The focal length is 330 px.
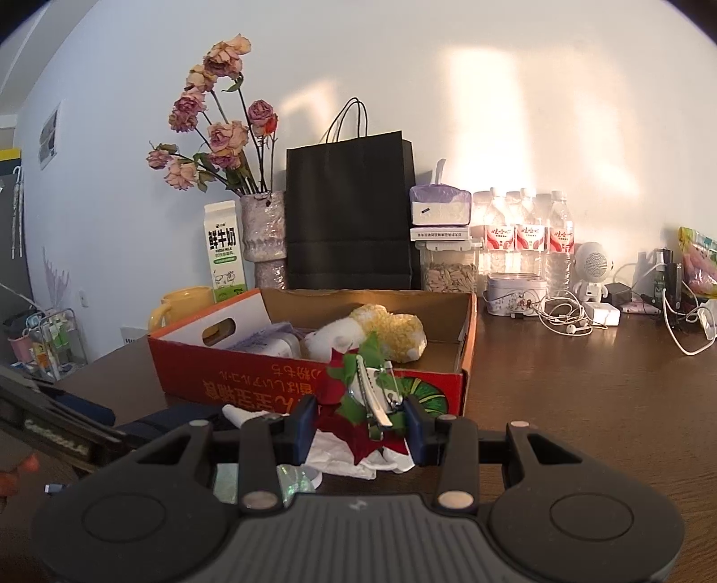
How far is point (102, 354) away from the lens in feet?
4.302

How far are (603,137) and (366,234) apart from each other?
21.99 inches

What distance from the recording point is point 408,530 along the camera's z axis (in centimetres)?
4.8

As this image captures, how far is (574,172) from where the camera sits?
1.724 ft

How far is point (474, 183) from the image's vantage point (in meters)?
0.608

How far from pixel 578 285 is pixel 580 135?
319 millimetres

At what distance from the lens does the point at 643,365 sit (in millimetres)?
316

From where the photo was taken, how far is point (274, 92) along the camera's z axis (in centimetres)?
66.9

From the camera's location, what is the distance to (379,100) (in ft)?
1.995

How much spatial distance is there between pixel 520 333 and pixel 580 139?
449 mm

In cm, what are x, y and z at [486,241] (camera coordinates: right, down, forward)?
(24.2, -15.7, 59.3)

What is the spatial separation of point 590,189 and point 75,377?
100.3 cm

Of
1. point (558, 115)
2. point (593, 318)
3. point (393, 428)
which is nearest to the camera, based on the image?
point (393, 428)

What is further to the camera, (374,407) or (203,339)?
(203,339)

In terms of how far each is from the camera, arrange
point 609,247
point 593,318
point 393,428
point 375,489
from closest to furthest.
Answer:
point 393,428
point 375,489
point 593,318
point 609,247

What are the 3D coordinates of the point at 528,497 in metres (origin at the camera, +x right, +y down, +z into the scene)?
(0.033, 0.034, 0.053)

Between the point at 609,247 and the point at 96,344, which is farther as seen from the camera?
the point at 96,344

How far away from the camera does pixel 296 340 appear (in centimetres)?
37.5

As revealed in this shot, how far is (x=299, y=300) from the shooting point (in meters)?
0.496

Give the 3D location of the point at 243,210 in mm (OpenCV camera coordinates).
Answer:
(-252, -245, 664)

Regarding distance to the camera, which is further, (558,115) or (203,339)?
(558,115)

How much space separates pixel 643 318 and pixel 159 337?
78.9 cm

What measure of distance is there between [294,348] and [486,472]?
240 mm
